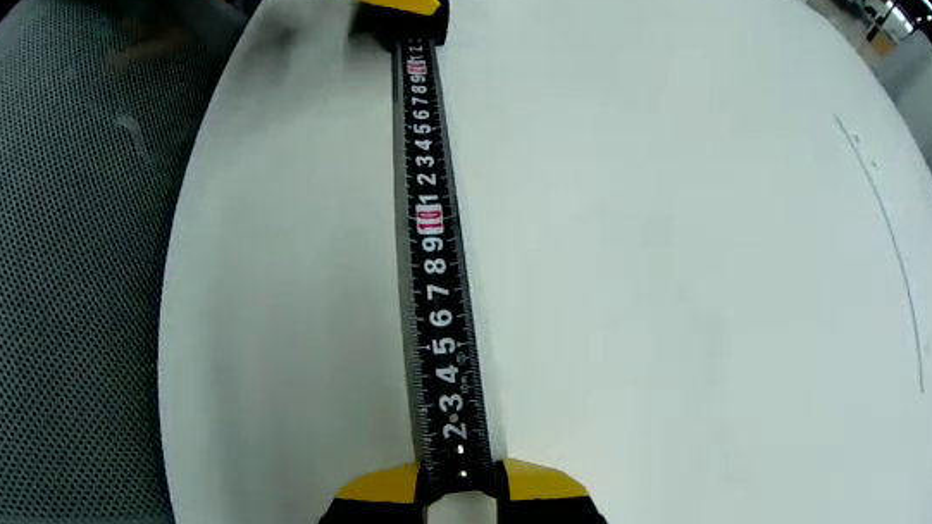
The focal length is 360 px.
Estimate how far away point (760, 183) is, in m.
0.165
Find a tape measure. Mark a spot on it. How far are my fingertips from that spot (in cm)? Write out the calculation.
Where the fingertips would meet: pixel (474, 457), depth: about 12.5 cm
Tape measure: pixel (441, 340), depth: about 12.7 cm
Ahead = object depth - fingertip depth = 12.7 - 12.5 = 0.2 cm
Right of the fingertips: about -1.2 cm
Down from the fingertips: about -4.4 cm
Distance = sqrt(ahead^2 + right^2 + down^2) = sqrt(0.2^2 + (-1.2)^2 + (-4.4)^2) = 4.6 cm
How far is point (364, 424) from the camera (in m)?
0.134
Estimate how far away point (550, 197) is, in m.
0.160
